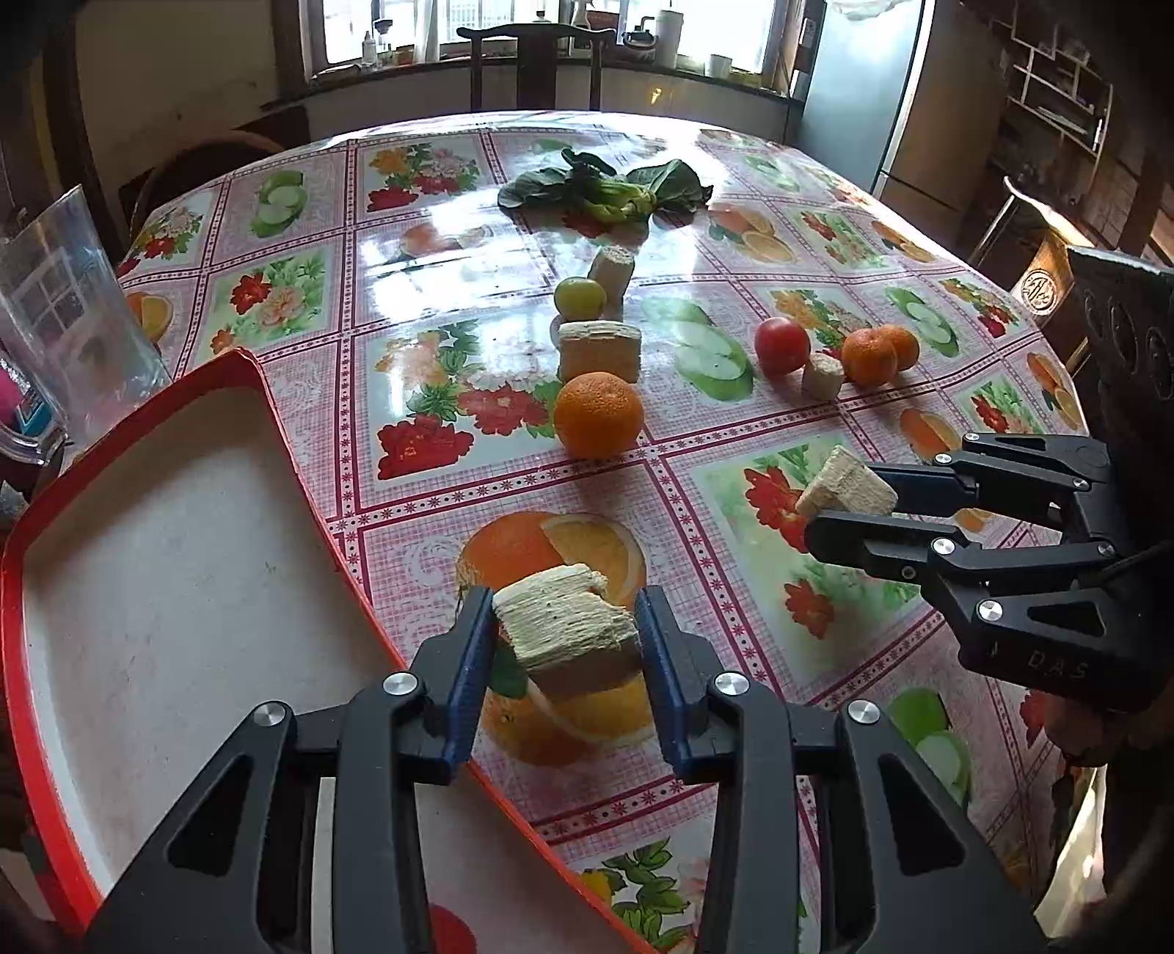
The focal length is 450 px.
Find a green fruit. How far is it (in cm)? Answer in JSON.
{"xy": [580, 298], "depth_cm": 21.5}
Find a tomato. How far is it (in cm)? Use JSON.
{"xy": [782, 347], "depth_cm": 20.7}
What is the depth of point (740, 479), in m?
0.18
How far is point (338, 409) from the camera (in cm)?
19.0
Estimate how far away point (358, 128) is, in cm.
99.8
